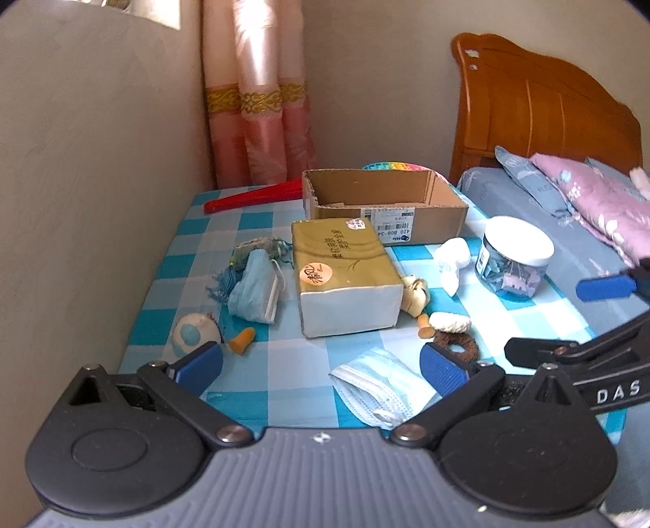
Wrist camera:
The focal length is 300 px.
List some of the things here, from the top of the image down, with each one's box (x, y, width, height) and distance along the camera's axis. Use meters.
pink curtain: [203, 0, 112, 188]; 0.553 m
brown cardboard box: [303, 169, 165, 77]; 0.382 m
plastic jar: [475, 216, 79, 84]; 0.295 m
brown cardboard box: [291, 219, 112, 119]; 0.266 m
crumpled white tissue: [433, 238, 38, 58]; 0.343 m
light blue cloth pouch: [228, 249, 57, 75]; 0.302 m
orange plug: [417, 313, 18, 26]; 0.283 m
white and blue ball: [171, 313, 52, 44]; 0.237 m
orange plug: [228, 327, 28, 28]; 0.271 m
brown fuzzy ring: [433, 331, 46, 32]; 0.251 m
light blue cloth pouch: [330, 347, 111, 83]; 0.207 m

